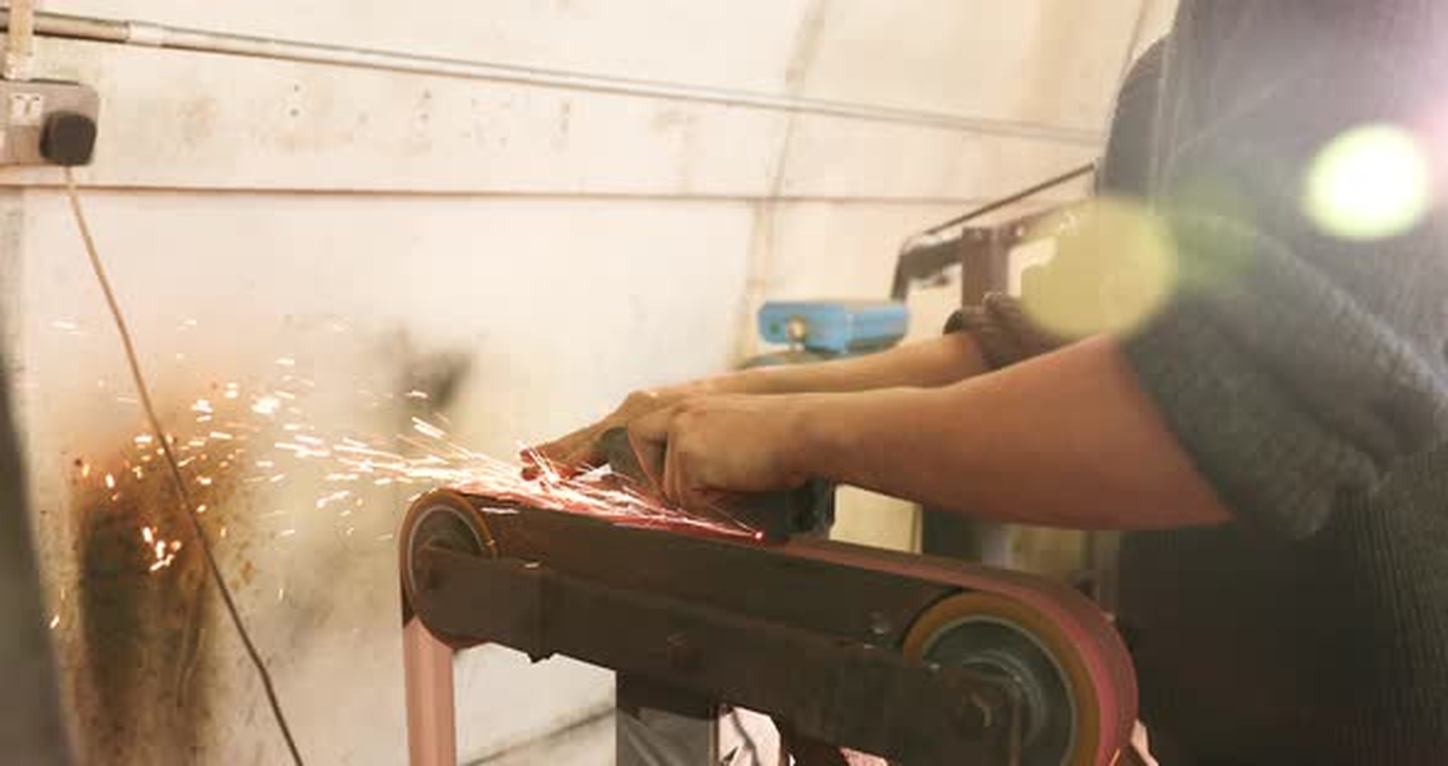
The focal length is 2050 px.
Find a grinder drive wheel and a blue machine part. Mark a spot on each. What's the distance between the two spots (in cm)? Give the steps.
Grinder drive wheel: at (445, 533), depth ≈ 124.9 cm
Blue machine part: at (835, 325), depth ≈ 203.6 cm
Offset in the image plane ≈ 31.8 cm
Depth offset = 203.6 − 124.9 = 78.7 cm
Straight-line distance = √(offset in the image plane² + depth offset²) = √(31.8² + 78.7²) = 84.9 cm
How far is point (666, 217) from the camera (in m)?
1.991
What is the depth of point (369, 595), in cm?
175.3
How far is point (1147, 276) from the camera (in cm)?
97.4
